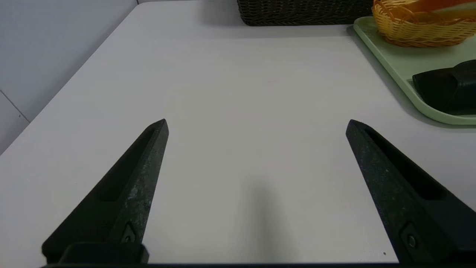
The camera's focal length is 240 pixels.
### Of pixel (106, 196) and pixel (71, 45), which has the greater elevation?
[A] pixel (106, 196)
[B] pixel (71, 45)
A

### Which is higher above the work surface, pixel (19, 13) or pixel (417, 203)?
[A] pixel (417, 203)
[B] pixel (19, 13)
A

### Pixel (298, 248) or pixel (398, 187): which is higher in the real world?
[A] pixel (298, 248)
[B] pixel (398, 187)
B

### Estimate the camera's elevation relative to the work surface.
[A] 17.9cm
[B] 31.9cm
A

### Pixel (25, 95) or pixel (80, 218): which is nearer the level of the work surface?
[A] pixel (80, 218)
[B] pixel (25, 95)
B

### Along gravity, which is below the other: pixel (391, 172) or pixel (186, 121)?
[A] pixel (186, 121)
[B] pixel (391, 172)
A

